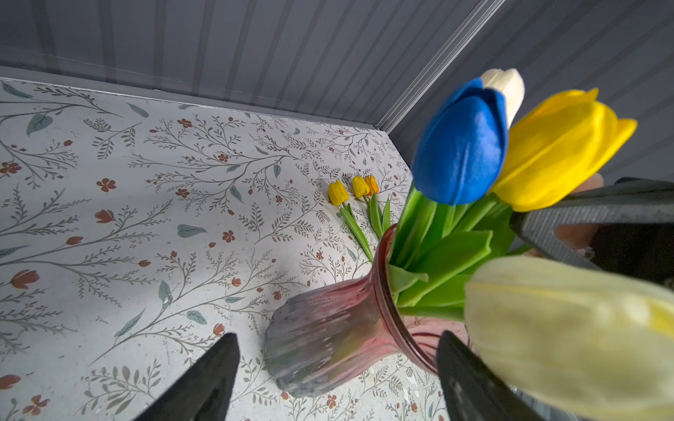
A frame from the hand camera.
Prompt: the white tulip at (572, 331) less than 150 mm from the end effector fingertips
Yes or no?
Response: yes

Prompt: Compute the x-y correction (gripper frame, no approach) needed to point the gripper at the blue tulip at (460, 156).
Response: 43 mm right / 66 mm up

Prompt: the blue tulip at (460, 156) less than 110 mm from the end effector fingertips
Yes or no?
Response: yes

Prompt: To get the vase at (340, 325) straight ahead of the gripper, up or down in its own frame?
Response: down

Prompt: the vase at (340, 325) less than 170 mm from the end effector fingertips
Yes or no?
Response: yes

